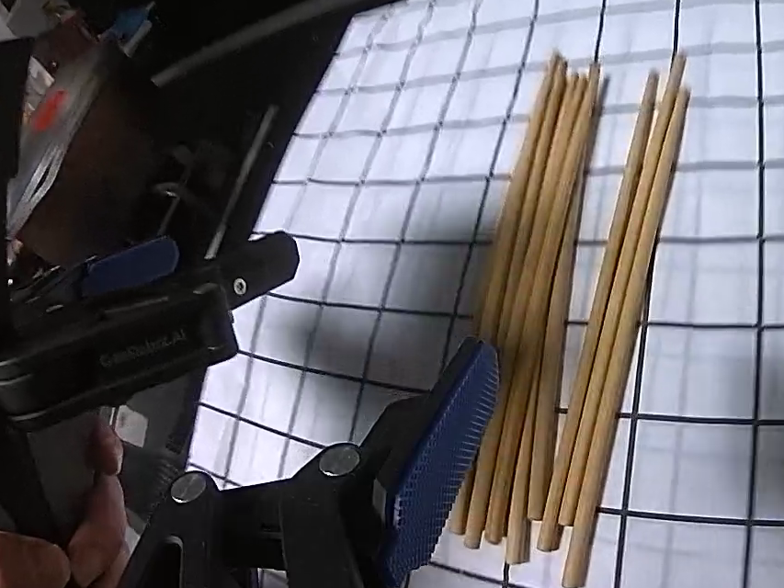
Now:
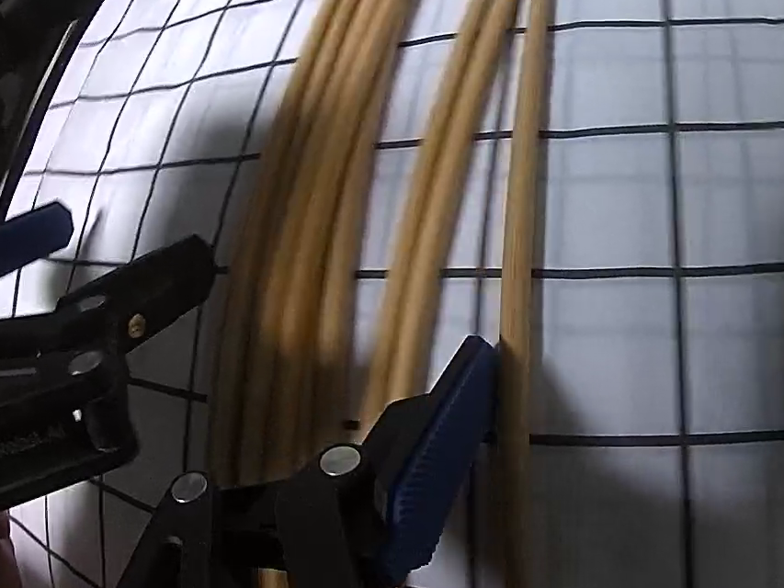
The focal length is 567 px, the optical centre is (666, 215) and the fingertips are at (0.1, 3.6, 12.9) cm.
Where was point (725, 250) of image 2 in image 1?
out of view
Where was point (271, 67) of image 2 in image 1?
[488, 180]
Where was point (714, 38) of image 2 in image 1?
out of view
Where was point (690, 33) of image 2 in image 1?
[775, 170]
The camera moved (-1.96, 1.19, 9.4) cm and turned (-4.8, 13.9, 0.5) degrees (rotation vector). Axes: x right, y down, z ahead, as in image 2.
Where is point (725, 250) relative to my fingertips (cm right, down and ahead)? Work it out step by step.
Match in image 1: out of view, so can't triangulate
Depth by eye ~ 13.4 cm
Right of the camera = (x - centre x) * depth / focal length = (725 - 666) * 13.4 / 567 = 1.4 cm
Down from the camera = (y - centre y) * depth / focal length = (250 - 215) * 13.4 / 567 = 0.8 cm
From the fingertips = (right, down, depth) - fingertips = (1.4, 0.8, 13.4) - (0.1, 3.6, 12.9) = (1.3, -2.8, 0.5) cm
Would closing now pinch that exact spot? no
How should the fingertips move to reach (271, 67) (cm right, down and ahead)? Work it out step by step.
Match in image 1: (488, 180)
Lens distortion: too large to triangulate
Depth by eye ~ 16.1 cm
Right of the camera ~ -14.1 cm
Down from the camera ~ -5.3 cm
From the fingertips = (right, down, depth) - fingertips = (-14.1, -5.3, 16.1) - (0.1, 3.6, 12.9) = (-14.2, -8.9, 3.2) cm
Would closing now pinch that exact spot? no
